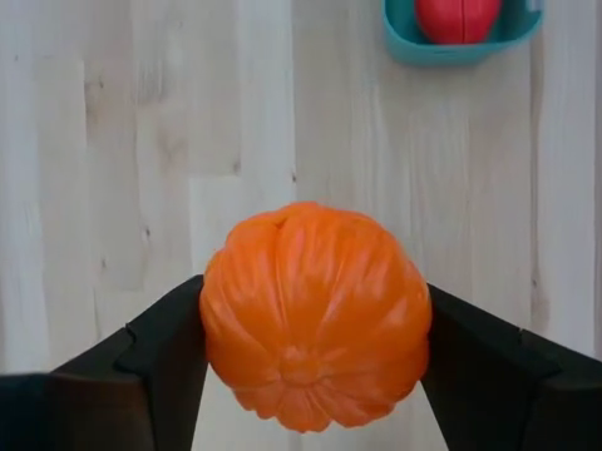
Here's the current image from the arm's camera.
**Question:** Of the red fruit at (455, 20) or the round orange toy fruit at (316, 307), which would a right-moving sweep hit last?
**Answer:** The red fruit.

**Question:** If a robot asked for the leftmost of the round orange toy fruit at (316, 307) and the red fruit at (455, 20) picked the round orange toy fruit at (316, 307), did it make a mistake?
**Answer:** No.

